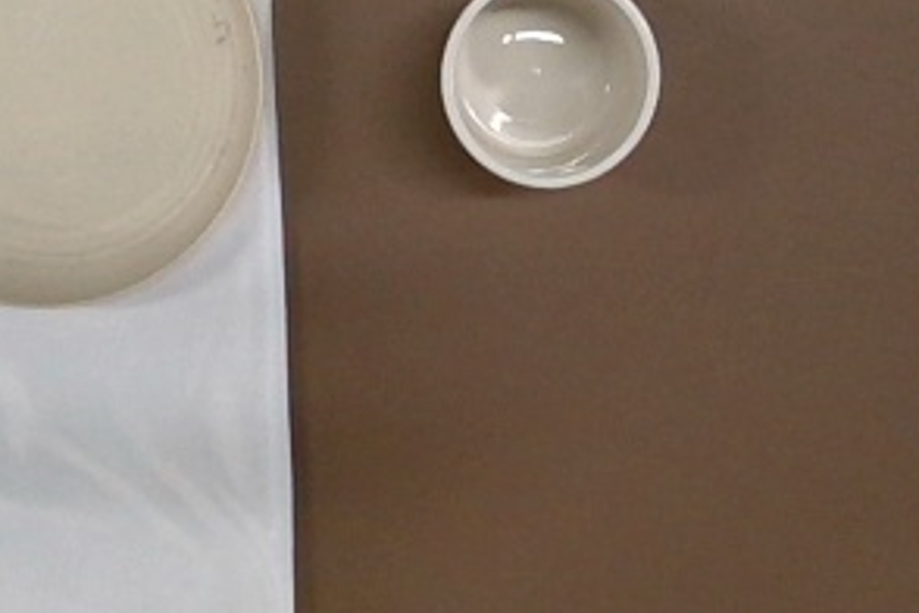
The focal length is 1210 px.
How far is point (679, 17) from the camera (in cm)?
60.6
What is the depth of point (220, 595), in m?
0.65
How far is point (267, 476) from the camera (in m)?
0.64
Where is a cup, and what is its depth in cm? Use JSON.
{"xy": [548, 67], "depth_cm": 60.3}
